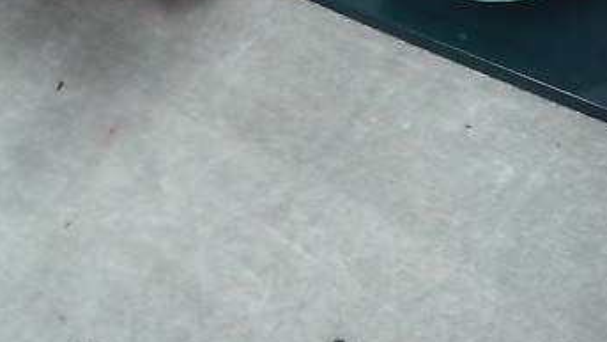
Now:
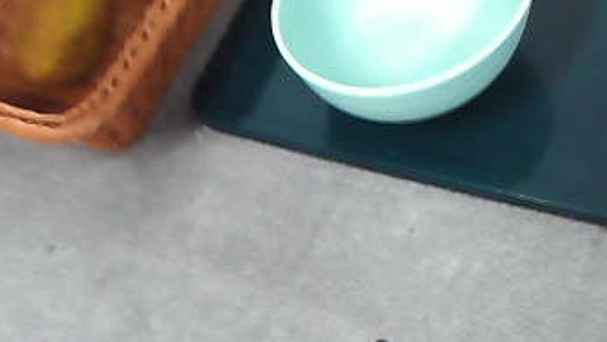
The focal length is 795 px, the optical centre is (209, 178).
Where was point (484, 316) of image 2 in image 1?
[531, 233]
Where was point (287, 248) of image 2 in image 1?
[323, 125]
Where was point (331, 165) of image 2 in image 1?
[387, 38]
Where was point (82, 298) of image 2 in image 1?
[89, 145]
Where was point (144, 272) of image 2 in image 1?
[160, 126]
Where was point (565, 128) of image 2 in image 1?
out of view
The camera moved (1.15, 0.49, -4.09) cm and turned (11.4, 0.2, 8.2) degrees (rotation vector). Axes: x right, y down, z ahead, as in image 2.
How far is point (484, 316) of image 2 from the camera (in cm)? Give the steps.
Same point in image 1: (531, 233)
Lens distortion: small
Corrected for the turn = (531, 233) rotated by (-11.4, -0.2, -8.2) degrees = (553, 347)
Disparity in x = 553 - 484 = 69 px
Pixels from centre = 553 - 209 = 344 px
Depth = (focal length · move right - pixels from centre · move ahead) / disparity = (795 · 1.15 - 344 · (-4.09)) / 69 = (914.25 - (-1406.96)) / 69 = 2321.21 / 69 = 33.6 cm
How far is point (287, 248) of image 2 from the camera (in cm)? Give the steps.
Same point in image 1: (323, 125)
Lens distortion: small
Corrected for the turn = (323, 125) rotated by (-11.4, -0.2, -8.2) degrees = (323, 268)
Disparity in x = 323 - 287 = 36 px
Pixels from centre = 323 - 209 = 114 px
Depth = (focal length · move right - pixels from centre · move ahead) / disparity = (795 · 1.15 - 114 · (-4.09)) / 36 = (914.25 - (-466.26)) / 36 = 1380.51 / 36 = 38.3 cm
